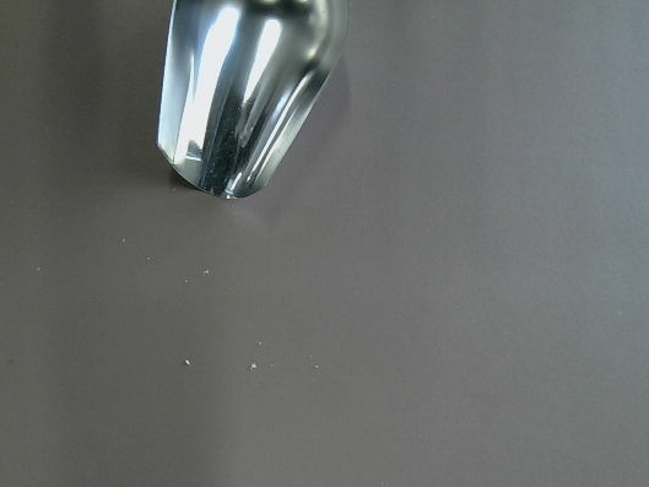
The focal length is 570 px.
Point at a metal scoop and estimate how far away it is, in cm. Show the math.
Location: (252, 55)
Edges: (163, 82), (317, 97)
Apparent span = √((317 − 163)² + (97 − 82)²) = 155 px
Actual span ≈ 8.7 cm
Depth = focal length × actual span ÷ apparent span = 570 × 8.7 ÷ 155 = 32.0 cm
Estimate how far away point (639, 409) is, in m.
0.34
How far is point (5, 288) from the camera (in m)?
0.34
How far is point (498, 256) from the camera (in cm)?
34.3
